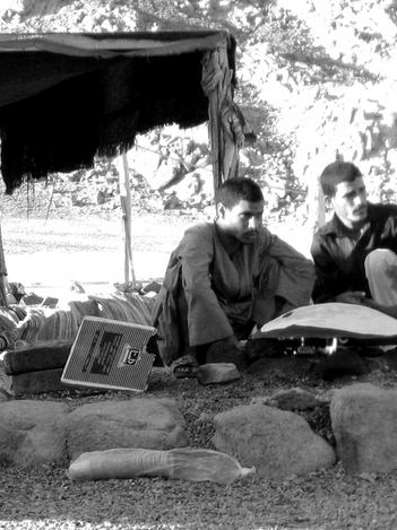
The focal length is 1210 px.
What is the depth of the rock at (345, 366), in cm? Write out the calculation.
Edges: (315, 373), (367, 364)
Real size ≈ 23.8 cm
Size in pixels = √((367 − 315)² + (373 − 364)²) = 53 px
Depth = focal length × real size ÷ size in pixels = 1210 × 23.8 ÷ 53 = 543.4 cm
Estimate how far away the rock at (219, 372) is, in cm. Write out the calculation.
Edges: (197, 375), (240, 371)
Real size ≈ 20.2 cm
Size in pixels = √((240 − 197)² + (375 − 371)²) = 43 px
Depth = focal length × real size ÷ size in pixels = 1210 × 20.2 ÷ 43 = 568.4 cm
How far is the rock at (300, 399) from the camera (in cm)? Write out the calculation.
Edges: (263, 402), (329, 402)
Real size ≈ 26.7 cm
Size in pixels = 329 − 263 = 66 px
Depth = focal length × real size ÷ size in pixels = 1210 × 26.7 ÷ 66 = 489.5 cm
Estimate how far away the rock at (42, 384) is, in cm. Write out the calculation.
Edges: (9, 386), (61, 379)
Real size ≈ 25.2 cm
Size in pixels = √((61 − 9)² + (386 − 379)²) = 52 px
Depth = focal length × real size ÷ size in pixels = 1210 × 25.2 ÷ 52 = 586.4 cm
